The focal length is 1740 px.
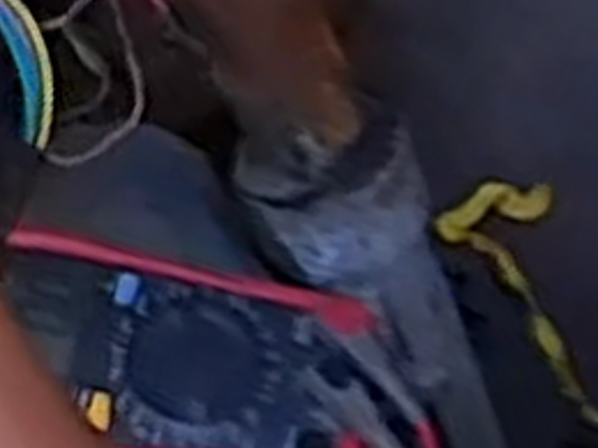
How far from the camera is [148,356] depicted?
21.03 inches

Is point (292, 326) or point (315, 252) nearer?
point (292, 326)

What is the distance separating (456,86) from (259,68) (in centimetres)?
70.5

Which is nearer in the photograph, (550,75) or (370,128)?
(370,128)

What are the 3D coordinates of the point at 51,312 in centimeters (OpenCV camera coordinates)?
(-7.5, 2.7, 53.6)

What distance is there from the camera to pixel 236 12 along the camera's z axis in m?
0.554

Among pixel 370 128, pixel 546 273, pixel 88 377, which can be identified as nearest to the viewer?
pixel 88 377

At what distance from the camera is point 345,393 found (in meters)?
0.523

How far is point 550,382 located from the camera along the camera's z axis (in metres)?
1.137

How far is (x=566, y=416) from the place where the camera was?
1.123 m

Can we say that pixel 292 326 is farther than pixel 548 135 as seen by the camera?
No

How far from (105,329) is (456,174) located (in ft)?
2.385

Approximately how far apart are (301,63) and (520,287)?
629 mm

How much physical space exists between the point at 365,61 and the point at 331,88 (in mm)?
681

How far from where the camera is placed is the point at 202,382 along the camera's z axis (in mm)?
529

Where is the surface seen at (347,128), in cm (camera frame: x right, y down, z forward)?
(1.6, -3.2, 58.9)

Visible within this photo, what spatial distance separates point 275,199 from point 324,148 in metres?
0.025

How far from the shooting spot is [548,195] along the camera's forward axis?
4.008 ft

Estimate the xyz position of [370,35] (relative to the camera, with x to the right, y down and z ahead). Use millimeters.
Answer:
(52, -136, 1258)

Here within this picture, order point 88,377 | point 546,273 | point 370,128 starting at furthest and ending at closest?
point 546,273
point 370,128
point 88,377

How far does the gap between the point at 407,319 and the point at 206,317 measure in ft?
0.393

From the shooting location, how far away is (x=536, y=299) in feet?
3.830

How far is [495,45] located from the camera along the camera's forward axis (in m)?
1.264
